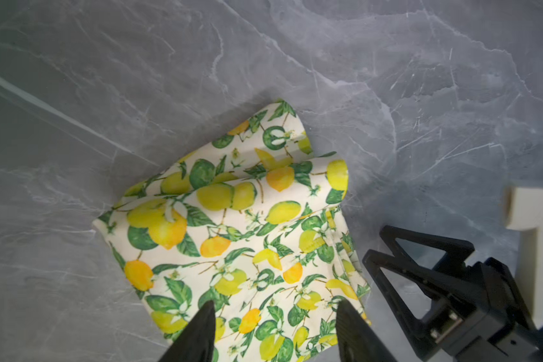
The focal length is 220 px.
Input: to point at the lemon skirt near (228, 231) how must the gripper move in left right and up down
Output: Left by 31 mm, then up by 1 mm.
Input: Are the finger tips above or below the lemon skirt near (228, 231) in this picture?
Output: Below.
